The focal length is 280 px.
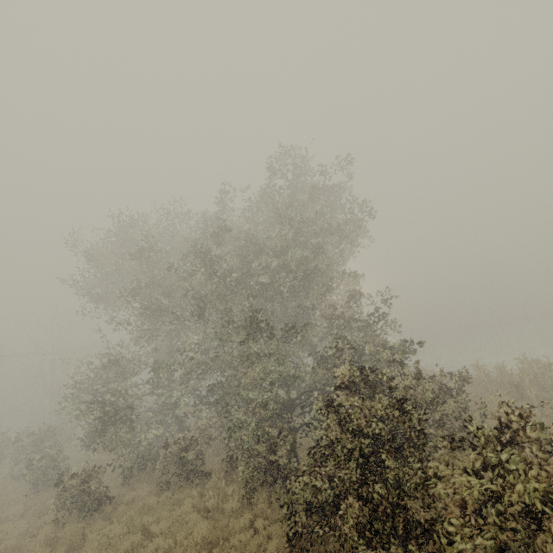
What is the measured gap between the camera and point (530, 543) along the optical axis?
14.9 ft

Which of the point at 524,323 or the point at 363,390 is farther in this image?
the point at 524,323

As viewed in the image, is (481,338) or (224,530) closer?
(224,530)

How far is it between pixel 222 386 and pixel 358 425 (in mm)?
10812

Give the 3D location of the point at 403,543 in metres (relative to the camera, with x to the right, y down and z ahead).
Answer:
(2.56, 5.40, 5.58)

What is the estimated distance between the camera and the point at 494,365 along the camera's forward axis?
26.7 m

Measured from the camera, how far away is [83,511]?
467 inches

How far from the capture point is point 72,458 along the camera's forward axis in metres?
23.0

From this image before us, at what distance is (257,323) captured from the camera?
962 centimetres

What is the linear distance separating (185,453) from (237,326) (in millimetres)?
6827

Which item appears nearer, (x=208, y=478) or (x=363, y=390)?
(x=363, y=390)

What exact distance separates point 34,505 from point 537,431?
23185 millimetres

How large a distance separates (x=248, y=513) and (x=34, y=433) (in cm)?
2044

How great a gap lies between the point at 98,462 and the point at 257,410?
1500cm

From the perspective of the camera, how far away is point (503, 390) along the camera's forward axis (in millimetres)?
17500

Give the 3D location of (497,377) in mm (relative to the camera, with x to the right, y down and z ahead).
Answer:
(15869, 7236, 19875)

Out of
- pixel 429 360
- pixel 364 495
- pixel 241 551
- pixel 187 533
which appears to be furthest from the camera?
pixel 429 360

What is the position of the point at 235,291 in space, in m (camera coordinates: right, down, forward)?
(-1.83, 0.68, 12.34)

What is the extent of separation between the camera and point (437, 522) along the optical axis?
5.54 meters

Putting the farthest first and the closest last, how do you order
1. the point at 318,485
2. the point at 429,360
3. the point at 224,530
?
the point at 429,360 → the point at 224,530 → the point at 318,485
